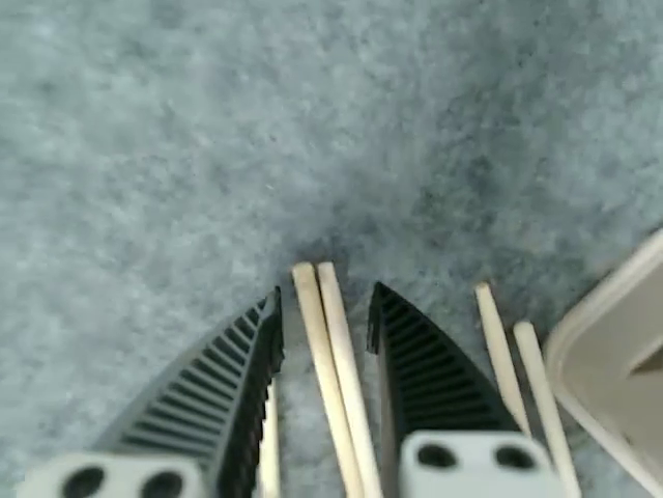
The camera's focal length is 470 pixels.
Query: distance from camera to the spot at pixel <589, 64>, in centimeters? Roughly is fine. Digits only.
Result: 13
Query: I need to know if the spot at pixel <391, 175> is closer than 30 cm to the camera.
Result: Yes
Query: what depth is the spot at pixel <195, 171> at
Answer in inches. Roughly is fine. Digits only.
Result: 5
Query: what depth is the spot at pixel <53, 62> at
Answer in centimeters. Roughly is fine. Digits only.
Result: 11
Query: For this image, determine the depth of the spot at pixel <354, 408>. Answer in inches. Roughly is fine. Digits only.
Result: 6
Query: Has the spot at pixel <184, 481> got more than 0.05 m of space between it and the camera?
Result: Yes
